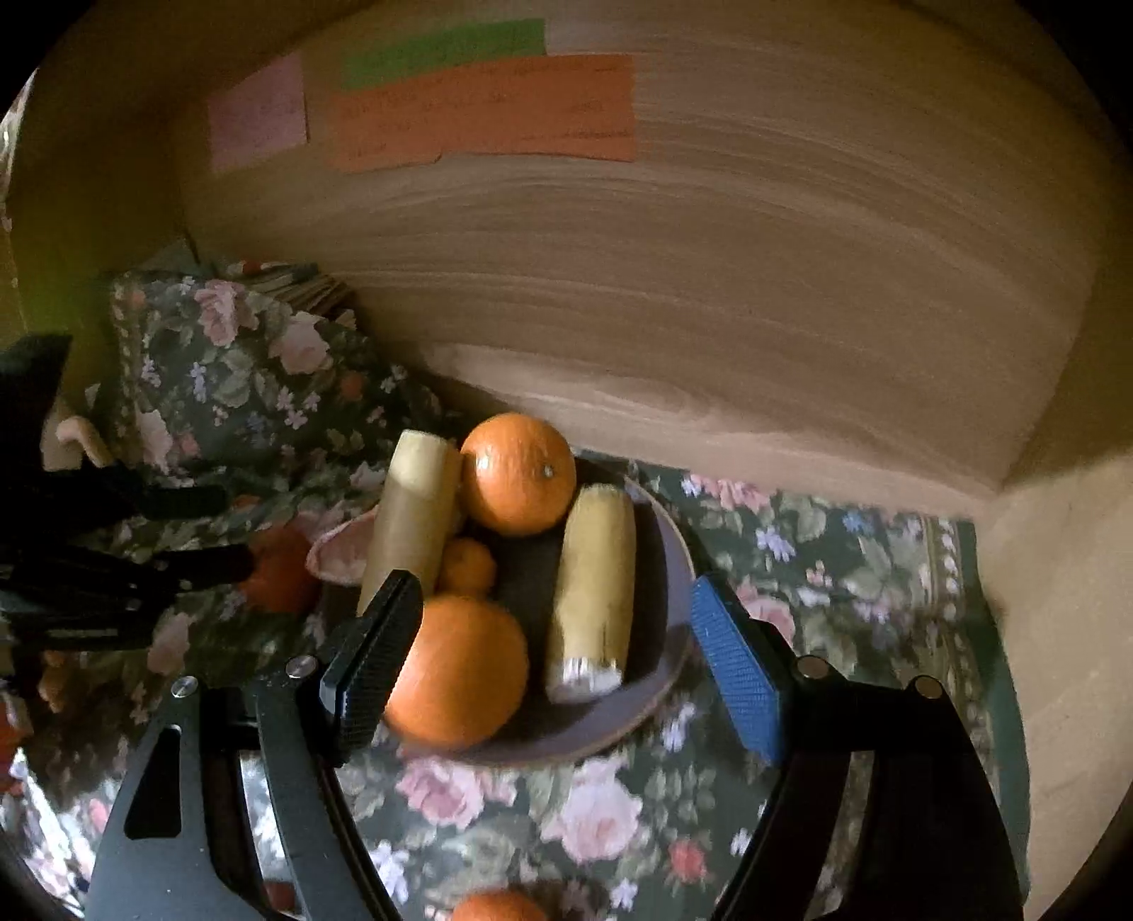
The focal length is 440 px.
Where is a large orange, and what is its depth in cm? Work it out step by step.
Position in the image: (517, 484)
Endpoints: (519, 414), (519, 535)
Span in the image = 535 - 414 = 121 px
True span ≈ 6.3 cm
Distance from the camera = focal length × true span / span in the image = 440 × 6.3 / 121 = 22.9 cm
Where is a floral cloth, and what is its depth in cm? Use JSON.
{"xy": [643, 829], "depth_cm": 13.6}
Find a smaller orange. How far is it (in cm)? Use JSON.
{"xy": [466, 561], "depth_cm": 20.8}
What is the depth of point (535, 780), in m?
0.154
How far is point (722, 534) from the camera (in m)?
0.252
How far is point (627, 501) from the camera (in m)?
0.229
